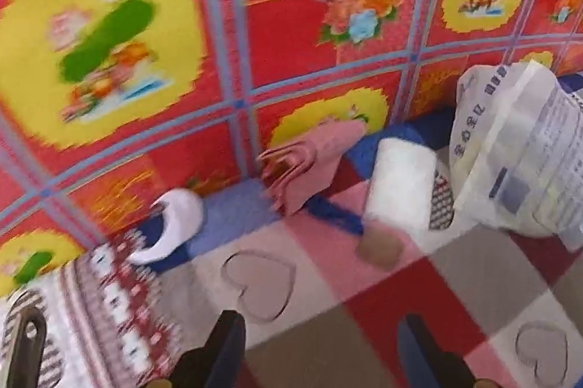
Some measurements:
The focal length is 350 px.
How wide do my fingers need to spread to hold the white tissue located at [398, 200]? Answer in a sentence.
=> The white tissue located at [398, 200] has a width of 4.9 cm.
i need the depth for the printed white plastic bag
Answer in a sentence.
=> The printed white plastic bag appears at a camera distance of 23.7 cm.
Straight-line distance, the printed white plastic bag located at [523, 158] to the white tissue located at [398, 200]? Answer in a sentence.
=> A string stretched from the printed white plastic bag located at [523, 158] to the white tissue located at [398, 200] would measure 10.6 cm.
